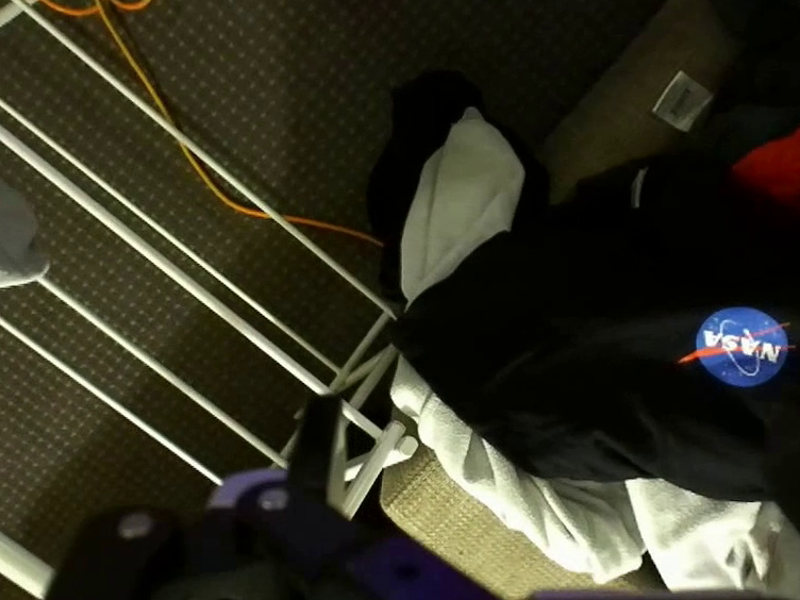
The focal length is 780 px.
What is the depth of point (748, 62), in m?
0.739
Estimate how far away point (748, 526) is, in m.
0.668
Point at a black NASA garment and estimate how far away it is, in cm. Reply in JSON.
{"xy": [616, 338], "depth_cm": 59.4}
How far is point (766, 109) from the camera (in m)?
0.669
